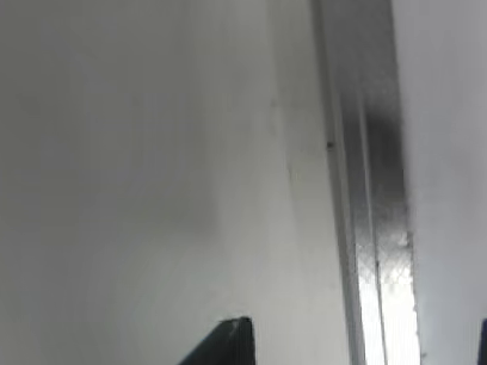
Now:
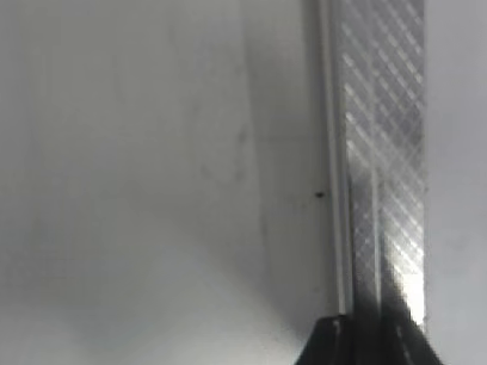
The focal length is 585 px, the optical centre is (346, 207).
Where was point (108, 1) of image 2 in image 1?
[182, 20]
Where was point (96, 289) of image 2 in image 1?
[173, 219]
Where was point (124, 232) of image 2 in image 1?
[192, 178]
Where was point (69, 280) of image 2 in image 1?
[156, 213]
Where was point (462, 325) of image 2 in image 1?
[442, 252]
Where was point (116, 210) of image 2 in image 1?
[187, 162]
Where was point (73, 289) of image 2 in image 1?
[158, 219]
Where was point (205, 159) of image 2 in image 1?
[246, 125]
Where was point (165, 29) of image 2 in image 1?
[218, 37]
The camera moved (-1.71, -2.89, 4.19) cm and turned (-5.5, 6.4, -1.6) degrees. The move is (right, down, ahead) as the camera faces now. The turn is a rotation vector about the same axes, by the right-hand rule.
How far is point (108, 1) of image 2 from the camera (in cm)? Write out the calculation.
In image 1: (182, 20)
Lens distortion: small
With the camera's turn undone = (182, 20) rotated by (5.5, -6.4, 1.6) degrees = (108, -59)
Shift in y = -59 - 1 = -60 px
Pixels from centre = -59 - 207 = -266 px
Depth = (focal length * move down - pixels from centre * move ahead) / shift = (585 * (-2.89) - (-266) * 4.19) / (-60) = (-1690.65 - (-1114.54)) / (-60) = -576.11 / (-60) = 9.6 cm
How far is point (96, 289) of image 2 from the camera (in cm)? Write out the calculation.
In image 1: (173, 219)
Lens distortion: small
With the camera's turn undone = (173, 219) rotated by (5.5, -6.4, 1.6) degrees = (99, 156)
Shift in y = 156 - 289 = -133 px
Pixels from centre = 156 - 207 = -51 px
Depth = (focal length * move down - pixels from centre * move ahead) / shift = (585 * (-2.89) - (-51) * 4.19) / (-133) = (-1690.65 - (-213.69)) / (-133) = -1476.96 / (-133) = 11.1 cm
